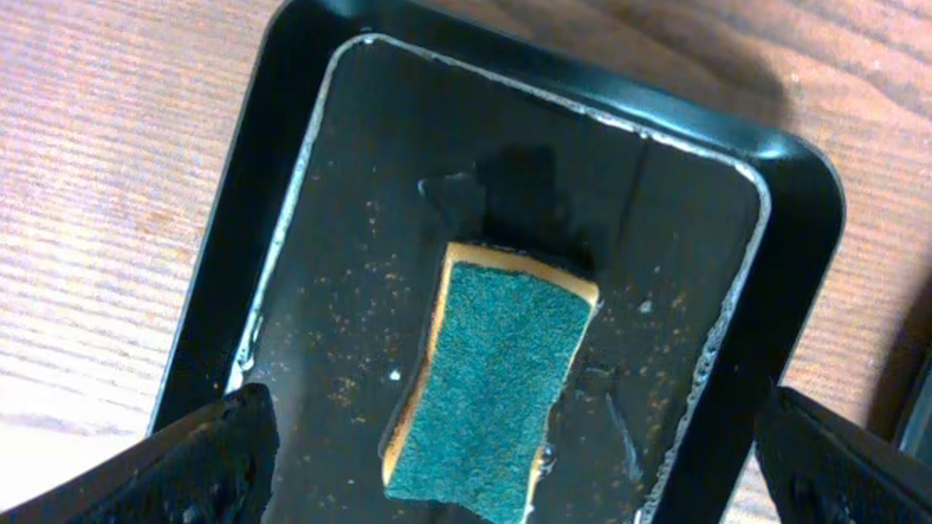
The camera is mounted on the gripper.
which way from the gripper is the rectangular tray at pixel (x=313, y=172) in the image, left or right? left
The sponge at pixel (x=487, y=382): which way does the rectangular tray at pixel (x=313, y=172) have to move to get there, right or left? right
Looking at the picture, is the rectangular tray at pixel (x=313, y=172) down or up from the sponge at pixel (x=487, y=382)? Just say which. up
